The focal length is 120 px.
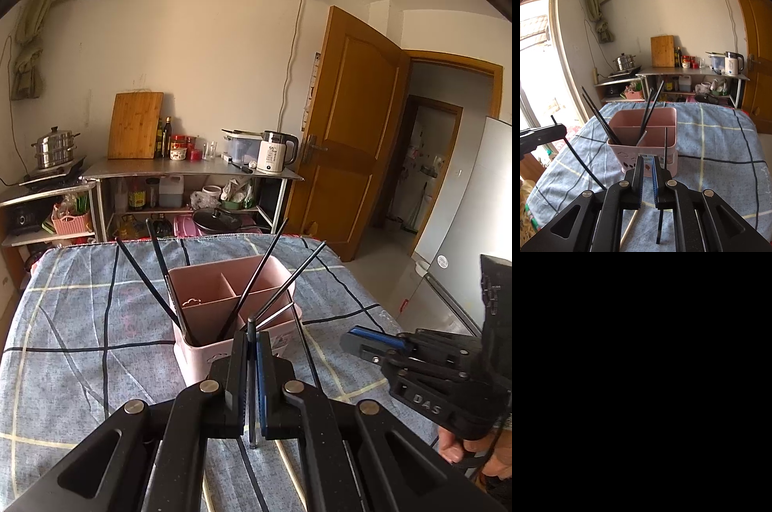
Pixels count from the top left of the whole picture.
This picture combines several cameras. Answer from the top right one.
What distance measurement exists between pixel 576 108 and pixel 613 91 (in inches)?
22.54

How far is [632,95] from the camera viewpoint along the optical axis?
1.387 meters

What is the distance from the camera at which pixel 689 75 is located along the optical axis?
1320mm

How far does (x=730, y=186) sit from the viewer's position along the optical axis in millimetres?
201

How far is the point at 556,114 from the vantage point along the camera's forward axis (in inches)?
117.56

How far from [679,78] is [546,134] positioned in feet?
4.961

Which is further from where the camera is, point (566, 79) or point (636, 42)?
point (636, 42)

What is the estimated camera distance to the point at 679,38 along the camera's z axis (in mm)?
1162

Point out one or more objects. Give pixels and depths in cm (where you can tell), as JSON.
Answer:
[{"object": "pale chopstick", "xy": [630, 226], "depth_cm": 18.1}, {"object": "window", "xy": [531, 68]}, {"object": "black chopstick", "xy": [665, 147]}]

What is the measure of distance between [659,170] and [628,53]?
1821mm

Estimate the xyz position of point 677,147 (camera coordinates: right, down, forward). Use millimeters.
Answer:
(95, 63, 342)

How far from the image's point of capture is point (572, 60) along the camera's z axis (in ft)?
3.509

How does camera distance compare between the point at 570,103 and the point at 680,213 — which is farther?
the point at 570,103

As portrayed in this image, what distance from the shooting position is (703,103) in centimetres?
50.3

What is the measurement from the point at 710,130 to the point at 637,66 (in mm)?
1325

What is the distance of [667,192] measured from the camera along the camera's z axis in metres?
0.072

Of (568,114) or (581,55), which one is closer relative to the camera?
(581,55)

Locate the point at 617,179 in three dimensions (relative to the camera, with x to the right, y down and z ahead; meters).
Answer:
(-0.076, 0.142, 0.286)
